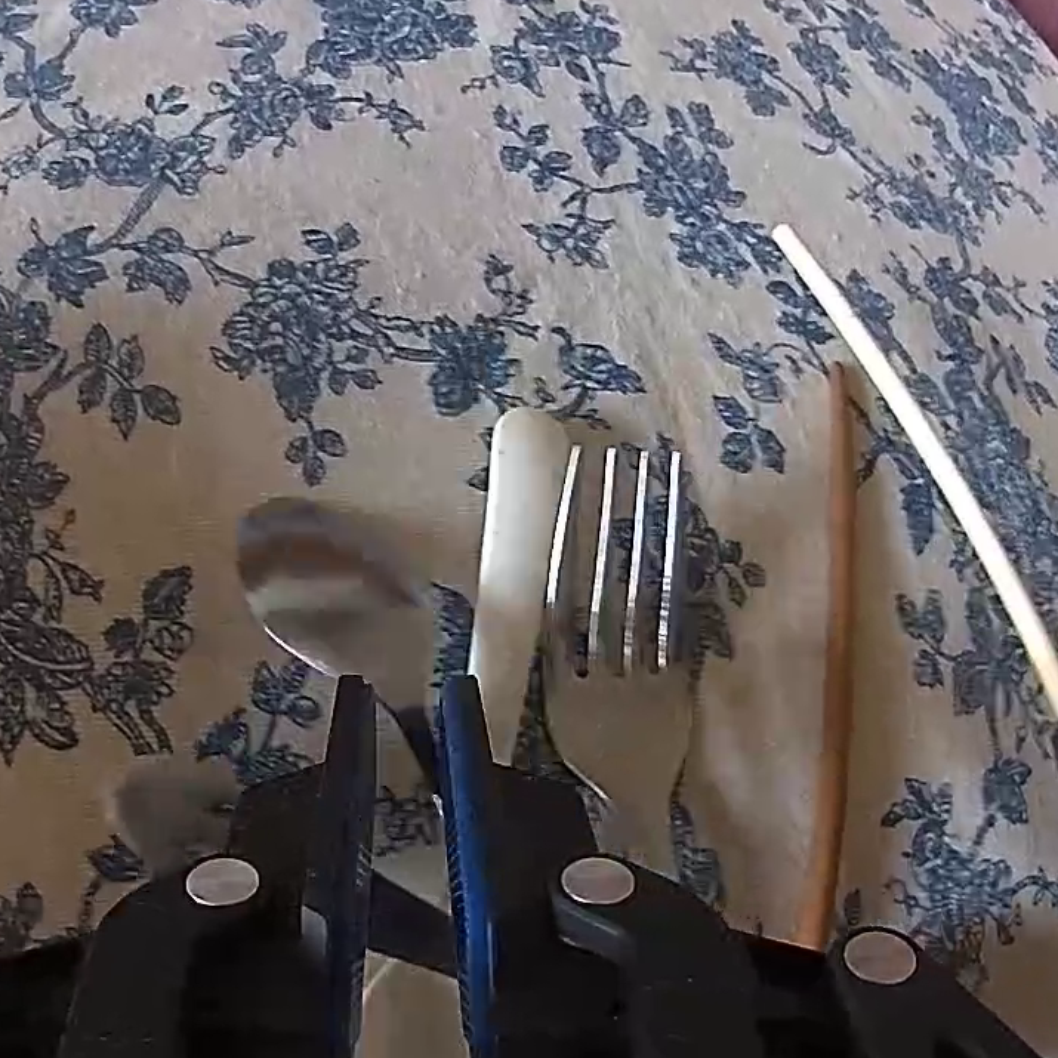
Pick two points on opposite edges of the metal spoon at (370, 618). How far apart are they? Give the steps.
Real span ~ 2.3 cm
Endpoints: (321, 671), (414, 573)
Span in the image = sqrt((414 - 321)**2 + (671 - 573)**2) = 135 px
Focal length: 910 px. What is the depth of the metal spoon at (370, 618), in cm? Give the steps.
Distance = focal length * real span / span in the image = 910 * 2.3 / 135 = 15.5 cm
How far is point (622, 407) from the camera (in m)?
0.18
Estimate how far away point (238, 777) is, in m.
0.14
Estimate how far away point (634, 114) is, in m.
0.23
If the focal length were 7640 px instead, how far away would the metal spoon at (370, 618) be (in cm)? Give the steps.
Distance = focal length * real span / span in the image = 7640 * 2.3 / 135 = 130.2 cm
